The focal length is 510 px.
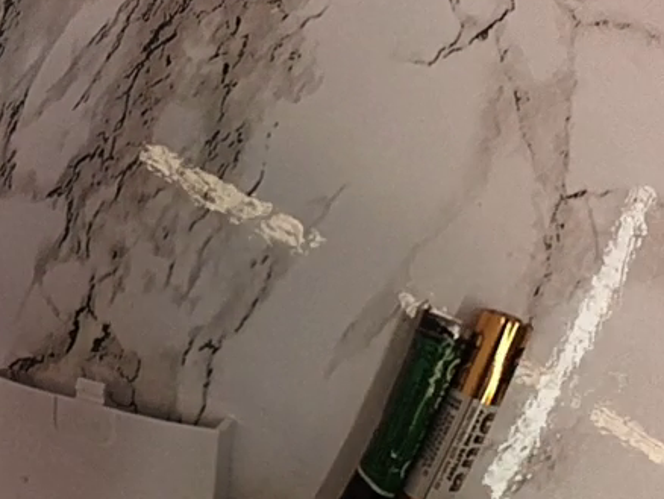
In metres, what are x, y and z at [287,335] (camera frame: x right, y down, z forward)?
(-0.008, 0.016, 0.096)

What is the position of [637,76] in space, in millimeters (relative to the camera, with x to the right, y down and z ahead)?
(68, -40, 96)

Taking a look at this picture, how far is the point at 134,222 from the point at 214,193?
0.018 meters

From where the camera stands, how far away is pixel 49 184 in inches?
3.95

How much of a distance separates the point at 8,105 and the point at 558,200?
0.409ft

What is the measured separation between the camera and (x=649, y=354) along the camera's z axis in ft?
0.302

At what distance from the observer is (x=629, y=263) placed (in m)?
0.094

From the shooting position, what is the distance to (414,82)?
0.098 metres

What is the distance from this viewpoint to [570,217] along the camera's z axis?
0.311 feet

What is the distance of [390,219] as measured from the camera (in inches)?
3.80

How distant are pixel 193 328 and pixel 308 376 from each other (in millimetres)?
24

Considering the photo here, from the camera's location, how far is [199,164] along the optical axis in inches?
3.89

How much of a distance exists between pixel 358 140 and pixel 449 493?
0.069 meters

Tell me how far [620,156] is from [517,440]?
63mm

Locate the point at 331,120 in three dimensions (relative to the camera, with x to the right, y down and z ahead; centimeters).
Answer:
(0.0, -2.5, 9.8)

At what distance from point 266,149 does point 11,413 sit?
0.246 feet

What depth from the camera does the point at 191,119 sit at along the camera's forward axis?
0.327 feet

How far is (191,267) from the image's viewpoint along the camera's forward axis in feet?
0.320
